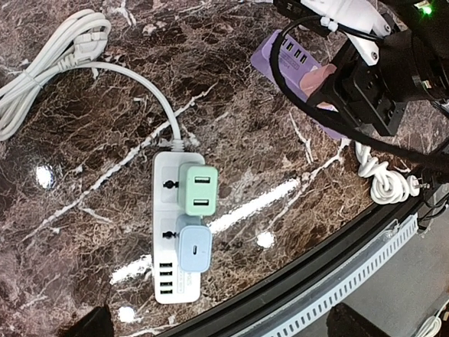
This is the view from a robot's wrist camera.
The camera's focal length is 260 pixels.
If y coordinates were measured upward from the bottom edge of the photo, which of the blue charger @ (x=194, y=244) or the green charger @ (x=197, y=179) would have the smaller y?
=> The blue charger
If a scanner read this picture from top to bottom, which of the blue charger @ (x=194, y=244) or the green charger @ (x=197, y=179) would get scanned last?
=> The blue charger
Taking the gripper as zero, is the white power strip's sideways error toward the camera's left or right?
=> Left
